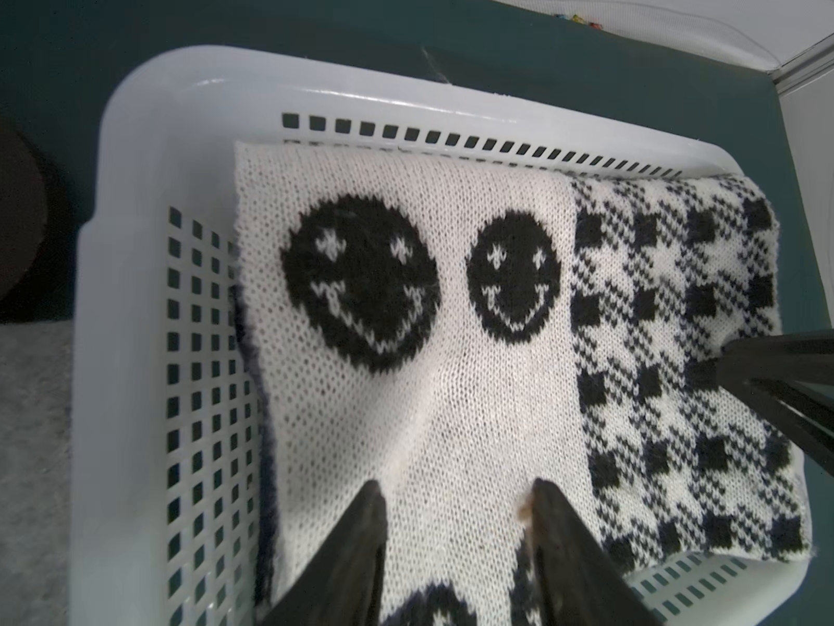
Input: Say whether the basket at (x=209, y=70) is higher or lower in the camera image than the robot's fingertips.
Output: Higher
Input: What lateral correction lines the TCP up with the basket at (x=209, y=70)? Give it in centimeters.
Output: 8.9 centimeters left
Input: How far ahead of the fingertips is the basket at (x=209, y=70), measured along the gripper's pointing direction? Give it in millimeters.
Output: About 83 millimeters
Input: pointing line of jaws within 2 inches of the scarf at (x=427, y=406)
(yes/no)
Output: Yes
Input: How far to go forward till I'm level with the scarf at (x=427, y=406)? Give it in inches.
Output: About 2.3 inches
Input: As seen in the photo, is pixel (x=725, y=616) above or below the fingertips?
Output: Below
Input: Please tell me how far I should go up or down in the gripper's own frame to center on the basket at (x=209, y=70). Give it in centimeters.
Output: 10.2 centimeters up
